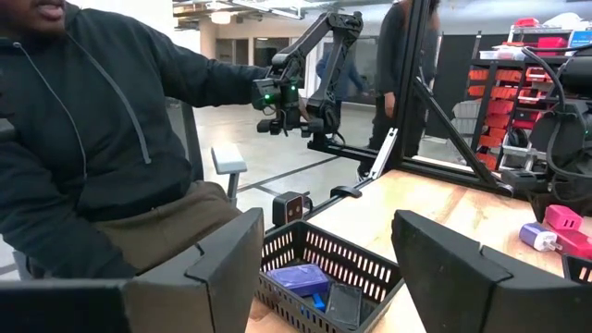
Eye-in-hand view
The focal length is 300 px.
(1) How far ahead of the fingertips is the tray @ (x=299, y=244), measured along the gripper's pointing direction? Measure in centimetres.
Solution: Approx. 23.3 cm
